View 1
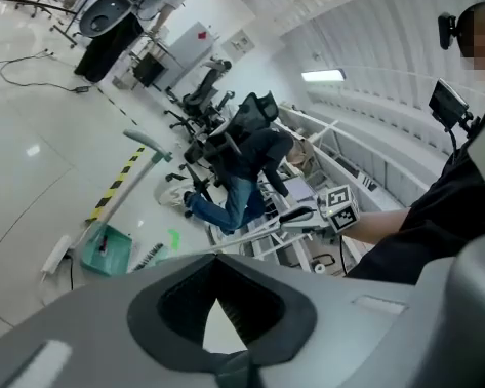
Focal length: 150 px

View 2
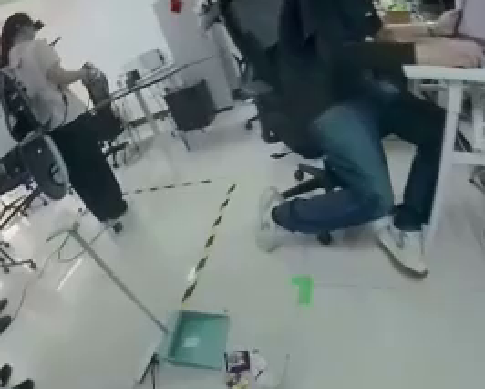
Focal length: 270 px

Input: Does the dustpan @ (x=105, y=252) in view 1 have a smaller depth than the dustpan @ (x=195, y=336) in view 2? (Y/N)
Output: Y
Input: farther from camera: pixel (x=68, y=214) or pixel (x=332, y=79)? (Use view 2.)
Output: pixel (x=68, y=214)
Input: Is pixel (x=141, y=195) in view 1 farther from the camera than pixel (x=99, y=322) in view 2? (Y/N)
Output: N
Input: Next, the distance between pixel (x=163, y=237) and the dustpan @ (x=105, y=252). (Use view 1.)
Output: 41.5 centimeters
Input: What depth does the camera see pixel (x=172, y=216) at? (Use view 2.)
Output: 188.6 centimeters
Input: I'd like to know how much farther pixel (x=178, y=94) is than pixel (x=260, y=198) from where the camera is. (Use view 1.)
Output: 141.5 centimeters
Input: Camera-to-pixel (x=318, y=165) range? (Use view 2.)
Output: 188.2 centimeters
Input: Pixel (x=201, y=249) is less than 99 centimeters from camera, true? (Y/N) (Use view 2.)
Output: N
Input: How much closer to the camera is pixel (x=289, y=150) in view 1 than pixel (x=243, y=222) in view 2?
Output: 38.1 centimeters
